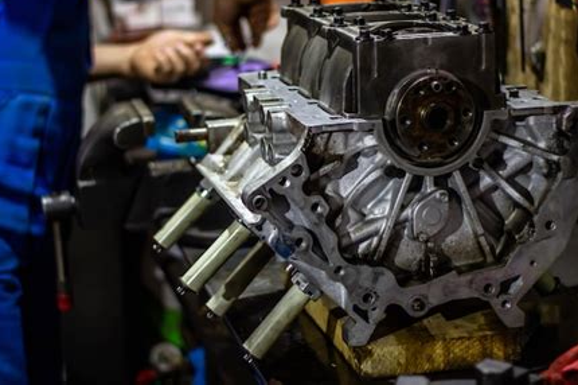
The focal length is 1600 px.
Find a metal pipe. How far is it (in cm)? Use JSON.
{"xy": [276, 322], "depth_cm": 223.6}
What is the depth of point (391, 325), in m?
2.253
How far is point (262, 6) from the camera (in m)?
3.029
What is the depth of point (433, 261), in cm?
222.6
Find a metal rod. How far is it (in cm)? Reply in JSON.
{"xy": [239, 279], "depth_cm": 235.0}
